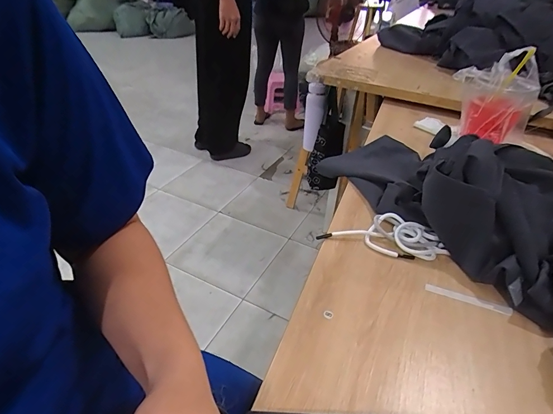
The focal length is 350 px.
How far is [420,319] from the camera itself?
0.406m

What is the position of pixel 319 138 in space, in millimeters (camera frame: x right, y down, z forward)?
(156, -252, 1263)

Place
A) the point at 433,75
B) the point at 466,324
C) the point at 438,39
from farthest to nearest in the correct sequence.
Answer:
the point at 438,39 → the point at 433,75 → the point at 466,324

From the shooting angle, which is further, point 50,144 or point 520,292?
point 520,292

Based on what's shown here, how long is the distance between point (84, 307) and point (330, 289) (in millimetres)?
271

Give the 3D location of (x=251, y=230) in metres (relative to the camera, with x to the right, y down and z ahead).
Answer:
(-0.124, 0.116, 1.684)

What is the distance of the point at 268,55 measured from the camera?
251.3 centimetres

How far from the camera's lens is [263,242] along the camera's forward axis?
1.632 meters

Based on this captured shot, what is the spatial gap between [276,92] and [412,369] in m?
2.724

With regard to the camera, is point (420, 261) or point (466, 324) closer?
point (466, 324)

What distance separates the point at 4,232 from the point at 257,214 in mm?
1594

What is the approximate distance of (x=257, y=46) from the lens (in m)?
2.490

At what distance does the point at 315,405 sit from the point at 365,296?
14.6 centimetres

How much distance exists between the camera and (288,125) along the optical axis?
268.5cm

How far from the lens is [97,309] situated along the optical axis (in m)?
0.324

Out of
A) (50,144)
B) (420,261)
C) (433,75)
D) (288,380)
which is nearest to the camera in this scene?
(50,144)

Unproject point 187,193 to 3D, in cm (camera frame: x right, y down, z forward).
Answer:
(-51.0, -7.8, 198.2)

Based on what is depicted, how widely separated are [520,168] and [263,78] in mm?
2417

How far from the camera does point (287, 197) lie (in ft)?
6.320

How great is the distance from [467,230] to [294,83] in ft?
7.700

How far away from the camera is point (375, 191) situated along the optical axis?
606mm

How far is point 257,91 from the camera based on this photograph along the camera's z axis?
2693 millimetres
